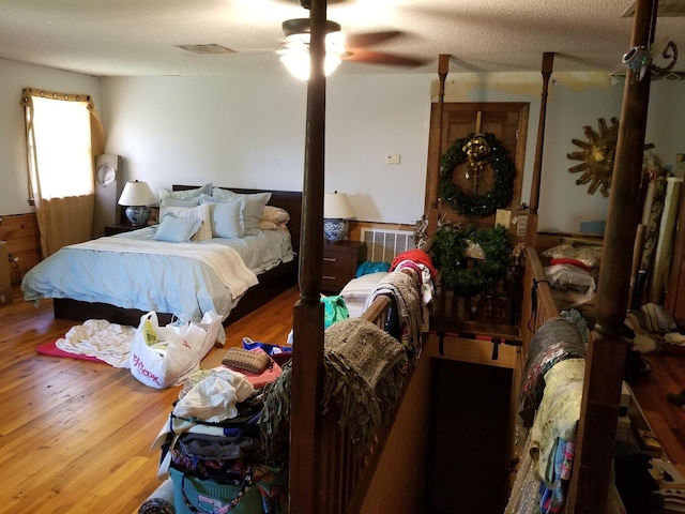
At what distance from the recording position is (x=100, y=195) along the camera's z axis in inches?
258

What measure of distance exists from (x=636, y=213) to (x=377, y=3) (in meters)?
2.12

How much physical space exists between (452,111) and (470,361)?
253cm

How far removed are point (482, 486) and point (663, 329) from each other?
2.05 m

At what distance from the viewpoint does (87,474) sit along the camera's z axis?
101 inches

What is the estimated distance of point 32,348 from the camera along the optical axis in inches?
159

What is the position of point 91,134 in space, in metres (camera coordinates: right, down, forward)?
(-3.02, -1.47, 6.34)

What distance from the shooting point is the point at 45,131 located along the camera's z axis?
5.75 metres

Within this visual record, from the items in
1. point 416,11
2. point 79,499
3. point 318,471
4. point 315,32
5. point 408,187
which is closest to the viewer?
point 315,32

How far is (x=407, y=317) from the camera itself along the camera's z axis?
2.67 m

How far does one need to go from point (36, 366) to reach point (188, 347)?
1086 mm

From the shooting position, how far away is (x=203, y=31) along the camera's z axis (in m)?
3.50

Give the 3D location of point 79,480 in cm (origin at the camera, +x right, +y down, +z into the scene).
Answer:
(-126, 107, 253)

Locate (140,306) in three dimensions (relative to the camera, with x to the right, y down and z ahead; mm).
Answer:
(-1645, 406, 4301)

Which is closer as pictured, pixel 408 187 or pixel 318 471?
pixel 318 471

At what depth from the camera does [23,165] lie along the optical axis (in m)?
5.58

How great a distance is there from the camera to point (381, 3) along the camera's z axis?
8.82 feet

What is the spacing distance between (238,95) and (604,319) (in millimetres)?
5553

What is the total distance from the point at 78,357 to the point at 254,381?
2226 millimetres

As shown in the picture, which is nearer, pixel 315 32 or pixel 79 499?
pixel 315 32

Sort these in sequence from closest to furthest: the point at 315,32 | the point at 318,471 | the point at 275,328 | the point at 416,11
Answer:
the point at 315,32 → the point at 318,471 → the point at 416,11 → the point at 275,328

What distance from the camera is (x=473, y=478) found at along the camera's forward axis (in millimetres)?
4570
